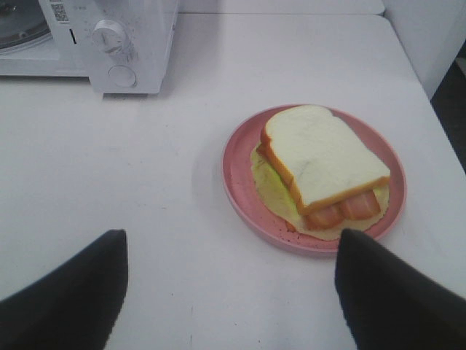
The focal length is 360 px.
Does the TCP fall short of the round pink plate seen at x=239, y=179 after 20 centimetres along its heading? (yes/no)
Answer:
Yes.
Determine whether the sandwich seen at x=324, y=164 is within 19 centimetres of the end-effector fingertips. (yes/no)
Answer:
No.
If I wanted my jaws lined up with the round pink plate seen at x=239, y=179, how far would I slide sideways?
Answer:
Close to 1.3 centimetres right.
